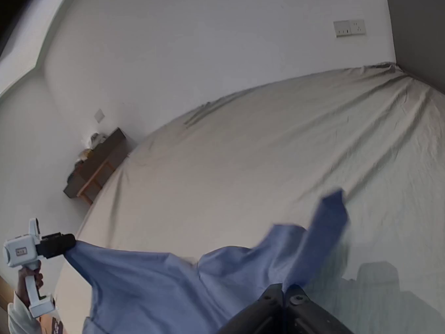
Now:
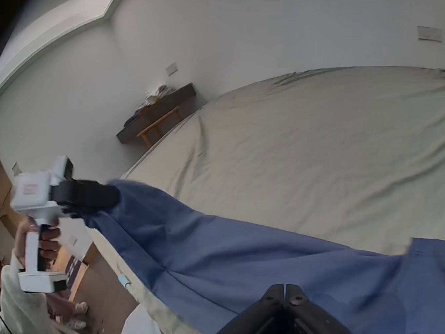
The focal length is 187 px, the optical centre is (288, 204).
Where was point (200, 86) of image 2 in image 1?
[127, 130]
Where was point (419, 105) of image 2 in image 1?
[307, 149]
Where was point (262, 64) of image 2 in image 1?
[177, 99]
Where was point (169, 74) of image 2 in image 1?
[98, 120]
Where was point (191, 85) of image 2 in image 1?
[119, 130]
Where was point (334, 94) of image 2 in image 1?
[222, 144]
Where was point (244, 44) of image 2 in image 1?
[156, 81]
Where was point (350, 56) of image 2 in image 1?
[262, 73]
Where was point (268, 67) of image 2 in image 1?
[183, 101]
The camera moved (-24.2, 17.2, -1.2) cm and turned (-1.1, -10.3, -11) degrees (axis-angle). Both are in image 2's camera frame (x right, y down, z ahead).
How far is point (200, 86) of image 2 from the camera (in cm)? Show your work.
Same point in image 1: (127, 130)
Lens distortion: too large to triangulate
Estimated depth ≈ 143.7 cm
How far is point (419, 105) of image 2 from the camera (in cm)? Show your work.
Same point in image 1: (307, 149)
Lens distortion: too large to triangulate
Estimated depth ≈ 40.9 cm
